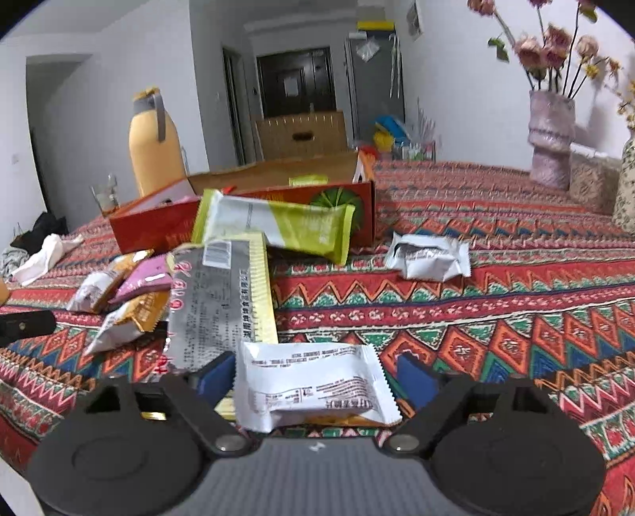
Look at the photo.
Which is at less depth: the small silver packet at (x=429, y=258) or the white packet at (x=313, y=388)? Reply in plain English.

Out of the small silver packet at (x=429, y=258) and the white packet at (x=313, y=388), closest to the camera is the white packet.

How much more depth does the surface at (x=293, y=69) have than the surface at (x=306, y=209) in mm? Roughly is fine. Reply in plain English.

The depth offset of the surface at (x=293, y=69) relative to the surface at (x=306, y=209) is 3510 mm.

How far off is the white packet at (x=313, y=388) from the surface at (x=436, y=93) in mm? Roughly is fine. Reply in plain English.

Going straight from the surface at (x=436, y=93) to the white packet at (x=313, y=388) covers 2120 mm.

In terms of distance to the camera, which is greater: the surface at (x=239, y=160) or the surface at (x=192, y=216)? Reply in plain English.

As for the surface at (x=239, y=160) and the surface at (x=192, y=216), the farther away is the surface at (x=239, y=160).

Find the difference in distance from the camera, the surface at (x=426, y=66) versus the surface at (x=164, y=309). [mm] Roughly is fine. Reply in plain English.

Taking the surface at (x=164, y=309) as the reference, the surface at (x=426, y=66) is farther away by 1386 mm.

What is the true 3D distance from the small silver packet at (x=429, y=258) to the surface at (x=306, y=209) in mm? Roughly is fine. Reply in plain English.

Straight-line distance, the small silver packet at (x=429, y=258) to the surface at (x=306, y=209): 116 mm.

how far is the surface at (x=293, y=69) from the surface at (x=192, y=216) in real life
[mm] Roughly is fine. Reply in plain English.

The distance of the surface at (x=192, y=216) from the surface at (x=293, y=69) is about 4859 mm.

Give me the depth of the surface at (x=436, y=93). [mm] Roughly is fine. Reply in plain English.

The distance from the camera to the surface at (x=436, y=93) is 1556 mm.

